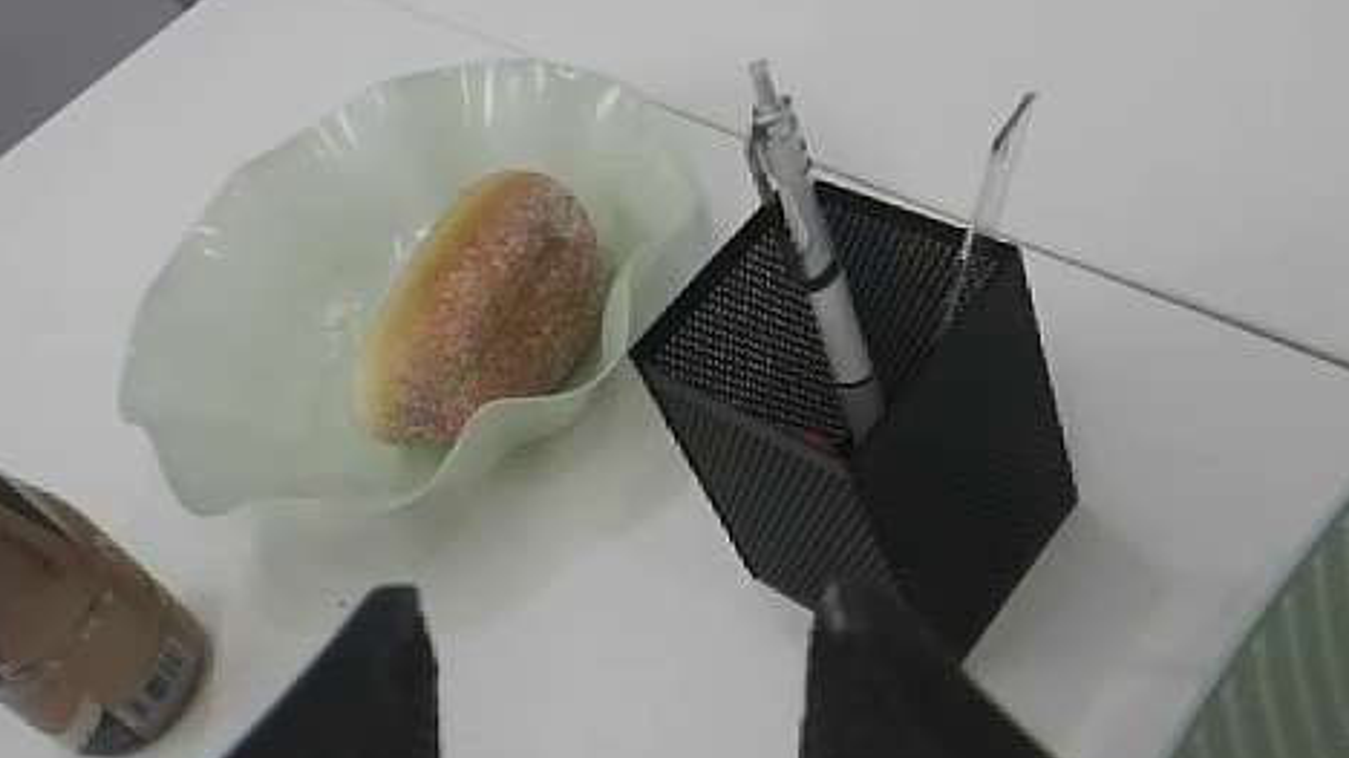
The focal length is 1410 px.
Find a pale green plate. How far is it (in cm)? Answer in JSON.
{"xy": [252, 324], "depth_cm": 55.9}
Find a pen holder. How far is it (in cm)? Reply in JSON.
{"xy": [949, 497], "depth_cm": 35.0}
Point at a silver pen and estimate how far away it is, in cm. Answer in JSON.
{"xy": [776, 148], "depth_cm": 36.2}
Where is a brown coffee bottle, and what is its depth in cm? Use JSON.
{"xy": [1, 574], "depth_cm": 41.4}
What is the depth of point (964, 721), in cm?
9.2
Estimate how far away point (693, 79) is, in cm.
60.8
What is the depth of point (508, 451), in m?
0.48
